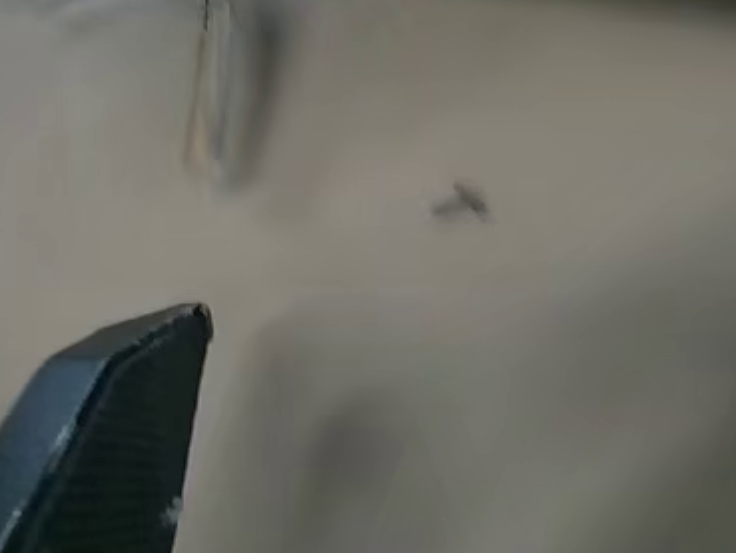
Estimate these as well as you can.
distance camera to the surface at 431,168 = 0.13 meters
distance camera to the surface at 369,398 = 0.11 meters
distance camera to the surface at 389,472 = 0.10 meters
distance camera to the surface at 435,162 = 0.13 meters
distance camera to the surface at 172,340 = 0.09 meters
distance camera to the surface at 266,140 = 0.14 meters
